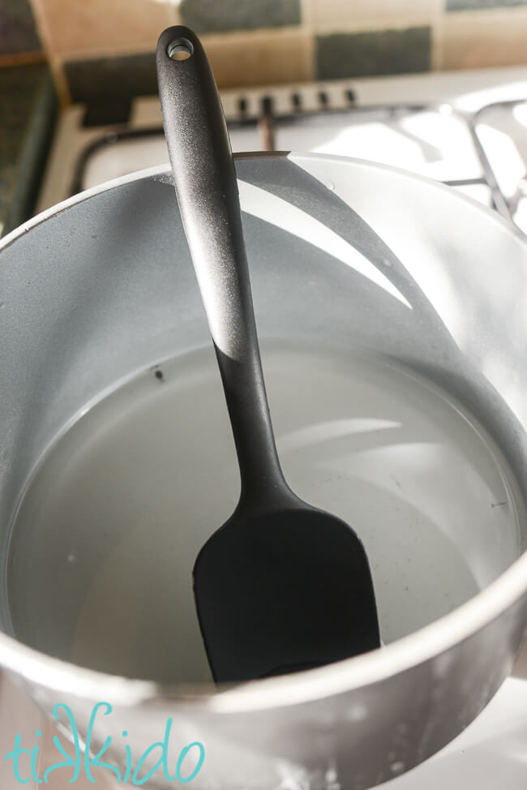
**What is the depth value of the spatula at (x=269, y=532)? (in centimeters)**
46 centimeters

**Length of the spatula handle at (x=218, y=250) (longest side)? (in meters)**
0.17 meters

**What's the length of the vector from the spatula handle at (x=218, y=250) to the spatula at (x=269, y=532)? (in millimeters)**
107 millimeters

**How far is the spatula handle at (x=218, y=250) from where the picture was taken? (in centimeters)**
44 centimeters

